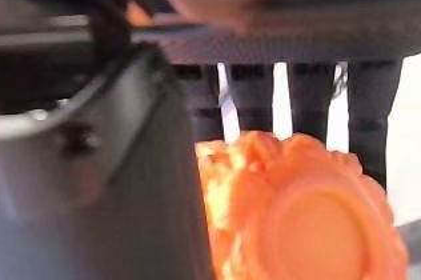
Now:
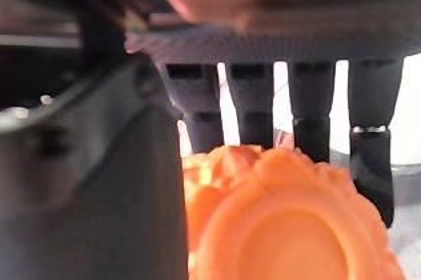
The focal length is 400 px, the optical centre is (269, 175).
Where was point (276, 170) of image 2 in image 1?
moved
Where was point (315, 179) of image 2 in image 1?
moved
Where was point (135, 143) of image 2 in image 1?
on the gripper
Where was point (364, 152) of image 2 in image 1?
moved
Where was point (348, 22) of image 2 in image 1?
on the gripper
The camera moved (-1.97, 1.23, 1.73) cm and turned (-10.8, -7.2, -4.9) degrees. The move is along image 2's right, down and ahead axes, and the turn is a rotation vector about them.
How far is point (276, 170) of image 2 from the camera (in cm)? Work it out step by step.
Same point in image 1: it moved, so can't triangulate
Depth by eye ≈ 11.7 cm
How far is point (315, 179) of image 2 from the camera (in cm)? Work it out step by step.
Same point in image 1: it moved, so can't triangulate
Depth by eye ≈ 12.1 cm
